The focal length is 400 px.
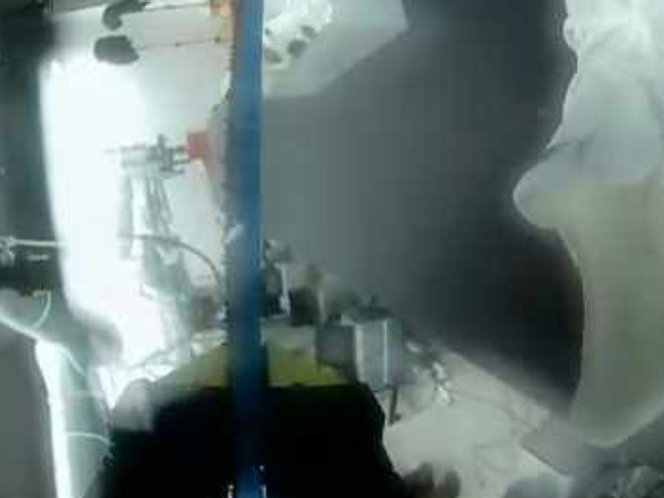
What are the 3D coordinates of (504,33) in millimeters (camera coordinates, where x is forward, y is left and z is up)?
(290, -162, 179)

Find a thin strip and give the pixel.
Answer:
(248, 215)

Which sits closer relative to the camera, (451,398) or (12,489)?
(451,398)

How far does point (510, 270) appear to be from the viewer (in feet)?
1.180

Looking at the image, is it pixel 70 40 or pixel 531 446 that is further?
pixel 70 40

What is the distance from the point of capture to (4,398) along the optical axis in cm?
275.9

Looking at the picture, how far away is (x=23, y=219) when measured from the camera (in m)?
3.757

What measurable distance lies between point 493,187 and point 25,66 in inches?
213.90

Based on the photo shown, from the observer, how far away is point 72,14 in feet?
11.786

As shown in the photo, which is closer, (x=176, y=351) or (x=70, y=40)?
(x=176, y=351)

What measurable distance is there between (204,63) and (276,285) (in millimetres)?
2818

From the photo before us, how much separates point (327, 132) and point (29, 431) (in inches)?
180.90

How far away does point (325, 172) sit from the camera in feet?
2.568

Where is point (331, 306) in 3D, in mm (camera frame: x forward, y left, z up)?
(2494, 1, -361)

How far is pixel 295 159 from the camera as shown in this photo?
95.6cm

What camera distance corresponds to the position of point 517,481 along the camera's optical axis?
91.0cm

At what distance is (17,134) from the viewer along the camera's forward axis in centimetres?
358.1

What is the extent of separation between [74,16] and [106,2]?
0.468m
